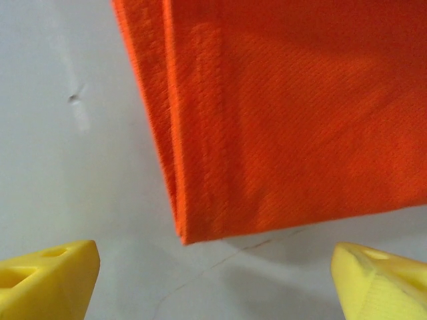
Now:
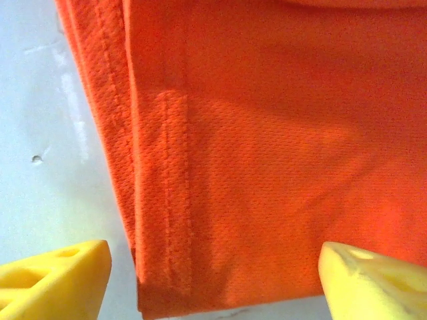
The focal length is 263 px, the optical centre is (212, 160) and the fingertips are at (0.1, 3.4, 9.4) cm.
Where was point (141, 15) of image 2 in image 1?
out of view
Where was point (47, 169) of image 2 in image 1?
[84, 109]
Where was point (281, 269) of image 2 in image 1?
[308, 197]
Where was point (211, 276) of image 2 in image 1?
[245, 200]
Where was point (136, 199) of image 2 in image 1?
[173, 132]
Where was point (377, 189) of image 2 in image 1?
[394, 121]
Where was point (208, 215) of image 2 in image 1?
[241, 145]
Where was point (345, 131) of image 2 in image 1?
[366, 62]
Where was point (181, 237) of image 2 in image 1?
[217, 165]
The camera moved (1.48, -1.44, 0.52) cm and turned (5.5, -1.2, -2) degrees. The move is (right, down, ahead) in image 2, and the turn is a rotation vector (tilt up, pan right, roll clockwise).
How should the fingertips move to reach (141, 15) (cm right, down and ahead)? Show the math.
In image 1: out of view, so can't triangulate
Estimated depth ~ 7.9 cm
Right of the camera = (x - centre x) * depth / focal length = (141 - 212) * 7.9 / 263 = -2.1 cm
Down from the camera = (y - centre y) * depth / focal length = (15 - 160) * 7.9 / 263 = -4.4 cm
Offset = (right, down, depth) - fingertips = (-2.1, -4.4, 7.9) - (0.1, 3.4, 9.4) = (-2.2, -7.8, -1.5) cm
Would closing now pinch that exact spot? no
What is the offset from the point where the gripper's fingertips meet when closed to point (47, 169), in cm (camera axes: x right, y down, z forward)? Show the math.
In image 1: (84, 109)
Lens distortion: small
Without the rotation = (84, 109) rotated by (-5.5, 1.2, 2) degrees = (94, 131)
Disparity in x = 94 - 47 = 47 px
Pixels from centre = 94 - 212 = -118 px
Depth = (focal length * move right - pixels from centre * move ahead) / disparity = (263 * 1.48 - (-118) * 0.52) / 47 = (389.24 - (-61.36)) / 47 = 450.6 / 47 = 9.6 cm
Right of the camera = (x - centre x) * depth / focal length = (47 - 212) * 9.6 / 263 = -6.0 cm
Down from the camera = (y - centre y) * depth / focal length = (169 - 160) * 9.6 / 263 = 0.3 cm
Offset = (right, down, depth) - fingertips = (-6.0, 0.3, 9.6) - (0.1, 3.4, 9.4) = (-6.1, -3.1, 0.2) cm
Would closing now pinch that exact spot? no
